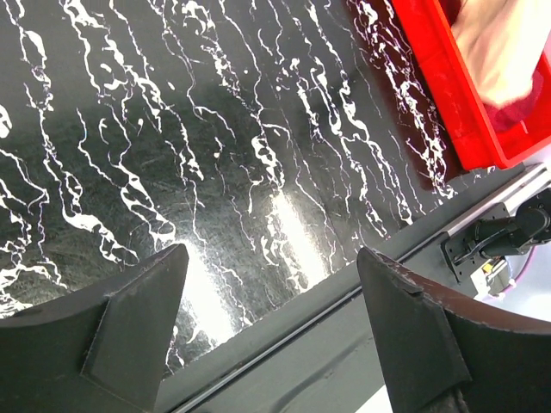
Of the spot at pixel (412, 366) and the spot at pixel (436, 103), the one sitting further away is the spot at pixel (436, 103).
The distance from the camera to the spot at pixel (152, 271) is 11 cm.
Going straight from the spot at pixel (436, 103) to the spot at pixel (152, 271) covers 63 cm.
In camera coordinates, the spot at pixel (523, 121) has a depth of 71 cm.
Measured from the camera, the spot at pixel (250, 203) is 41 cm away.
